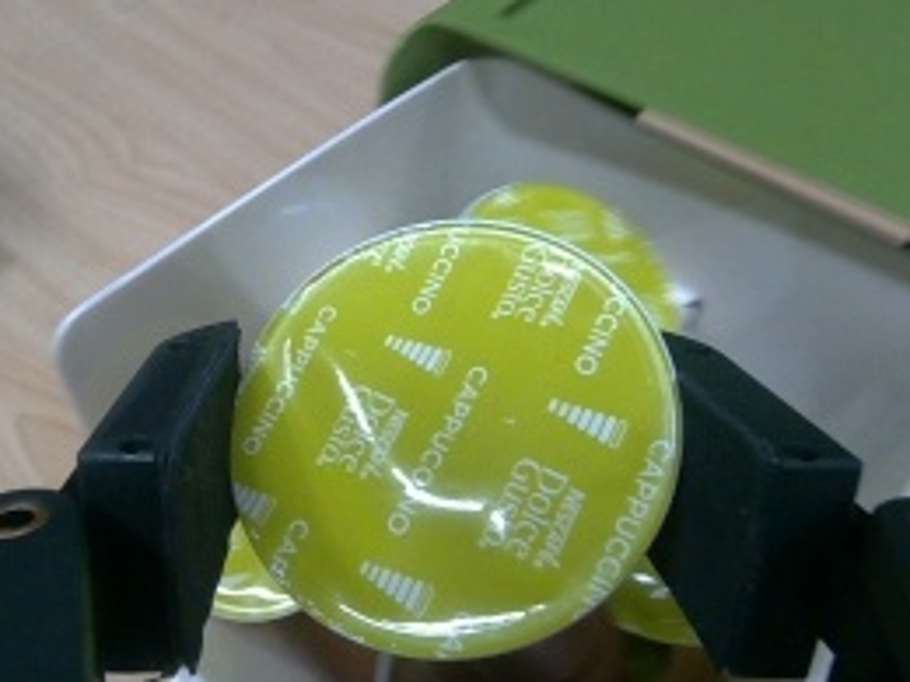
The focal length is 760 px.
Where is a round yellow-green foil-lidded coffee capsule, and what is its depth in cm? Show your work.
Pixel: (453, 445)
Opposite edges: (455, 222), (455, 655)
Apparent size = 655 - 222 = 433 px
True size: about 4.8 cm
Distance = focal length * true size / apparent size = 760 * 4.8 / 433 = 8.4 cm
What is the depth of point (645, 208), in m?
0.189
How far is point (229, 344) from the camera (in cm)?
9.2
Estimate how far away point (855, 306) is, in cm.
16.5
